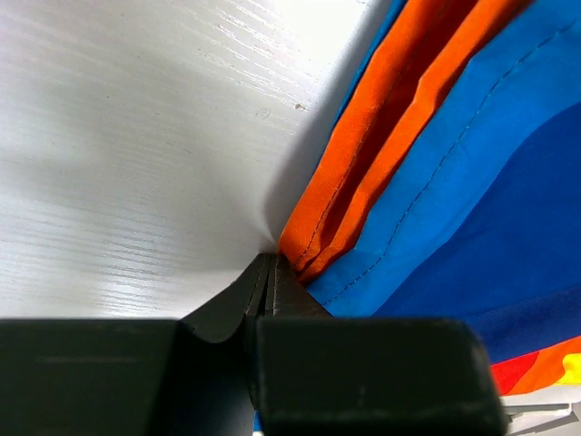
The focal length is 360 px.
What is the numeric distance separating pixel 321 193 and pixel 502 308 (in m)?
0.119

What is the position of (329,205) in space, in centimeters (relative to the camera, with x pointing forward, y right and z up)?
(11.9, 1.5, 0.5)

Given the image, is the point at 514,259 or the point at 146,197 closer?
the point at 146,197

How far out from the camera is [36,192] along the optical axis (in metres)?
0.102

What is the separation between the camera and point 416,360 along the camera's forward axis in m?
0.031

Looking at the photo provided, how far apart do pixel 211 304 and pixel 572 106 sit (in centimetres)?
11.4

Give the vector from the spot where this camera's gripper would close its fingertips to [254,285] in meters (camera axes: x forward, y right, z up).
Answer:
(-0.045, -0.003, -0.002)

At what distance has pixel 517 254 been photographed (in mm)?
145

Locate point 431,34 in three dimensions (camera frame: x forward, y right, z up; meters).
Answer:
(0.086, 0.036, 0.045)

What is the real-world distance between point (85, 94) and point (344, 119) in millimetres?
66

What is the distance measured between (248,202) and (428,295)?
94mm

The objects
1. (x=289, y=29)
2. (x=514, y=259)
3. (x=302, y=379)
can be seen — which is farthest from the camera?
(x=514, y=259)

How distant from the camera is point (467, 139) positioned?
0.337ft

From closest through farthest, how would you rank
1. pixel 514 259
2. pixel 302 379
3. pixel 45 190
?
pixel 302 379 → pixel 45 190 → pixel 514 259

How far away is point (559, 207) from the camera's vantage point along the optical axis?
0.128 m

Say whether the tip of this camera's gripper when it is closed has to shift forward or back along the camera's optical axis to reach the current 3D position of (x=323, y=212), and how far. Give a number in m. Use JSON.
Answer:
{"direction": "back", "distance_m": 0.028}

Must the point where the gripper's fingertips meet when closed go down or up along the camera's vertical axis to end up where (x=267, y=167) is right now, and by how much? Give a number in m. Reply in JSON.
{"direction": "up", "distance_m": 0.033}

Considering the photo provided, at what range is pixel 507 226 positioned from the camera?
13.3 cm

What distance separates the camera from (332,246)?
0.431ft

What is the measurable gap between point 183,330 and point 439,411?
0.027m

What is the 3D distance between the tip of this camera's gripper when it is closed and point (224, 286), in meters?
0.024

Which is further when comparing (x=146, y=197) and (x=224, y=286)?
(x=224, y=286)

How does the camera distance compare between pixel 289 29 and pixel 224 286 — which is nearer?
pixel 289 29

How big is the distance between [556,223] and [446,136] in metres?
0.069

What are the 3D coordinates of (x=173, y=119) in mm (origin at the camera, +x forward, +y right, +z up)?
(92, -29, 27)

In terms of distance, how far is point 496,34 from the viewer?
0.287 ft

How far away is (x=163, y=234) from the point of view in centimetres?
12.5
